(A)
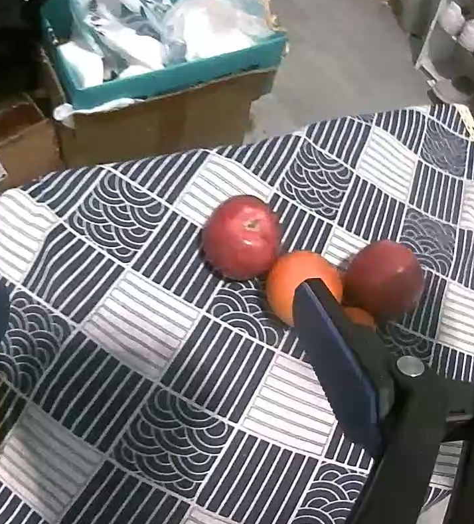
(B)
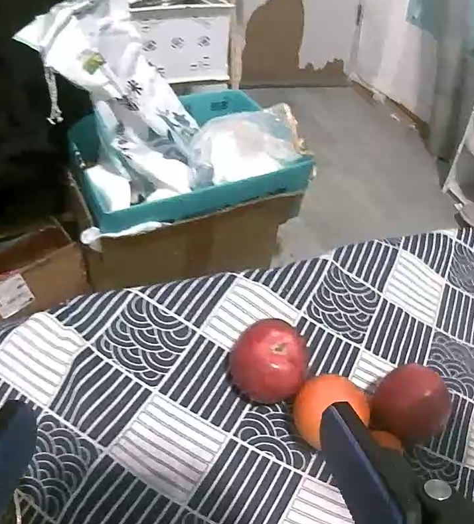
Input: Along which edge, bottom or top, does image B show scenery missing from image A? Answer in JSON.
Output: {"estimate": "top"}
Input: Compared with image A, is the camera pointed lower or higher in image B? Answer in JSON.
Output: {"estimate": "higher"}
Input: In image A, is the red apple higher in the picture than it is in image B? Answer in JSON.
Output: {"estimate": "yes"}
